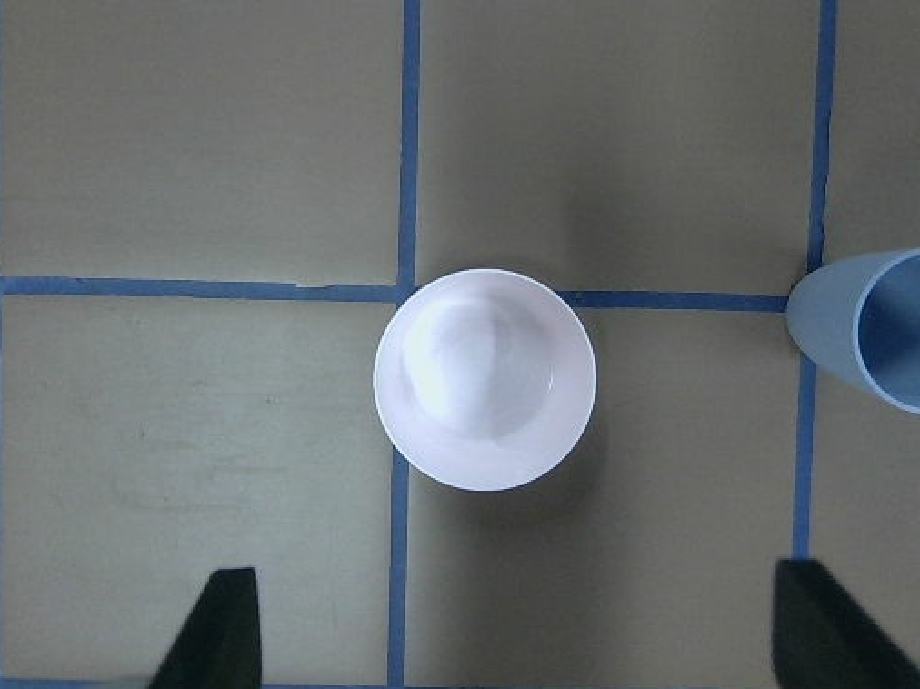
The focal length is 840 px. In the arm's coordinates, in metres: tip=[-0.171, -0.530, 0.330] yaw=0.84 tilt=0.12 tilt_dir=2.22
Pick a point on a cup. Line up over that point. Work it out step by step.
Cup: at (882, 320)
Going straight down, the gripper lands at: (459, 379)
Error right in the picture ≈ 0.243 m
Error up in the picture ≈ 0.030 m
Picture right, in the arm's axes = (cos(yaw), sin(yaw)) = (cos(0.84), sin(0.84)) = (0.667, 0.745)
Picture up, in the arm's axes = (-sin(yaw), cos(yaw)) = (-0.745, 0.667)
Move = error right × picture right + error up × picture up = 0.243 × (0.667, 0.745) + 0.030 × (-0.745, 0.667) = (0.140, 0.201) m
New position = tip + move = (-0.171, -0.530) + (0.140, 0.201) = (-0.031, -0.329) m
Length of the move = √(0.140² + 0.201²) = 0.245 m
Lined up before moving (within 0.02 m)? 0.245 ≥ 0.02, so no
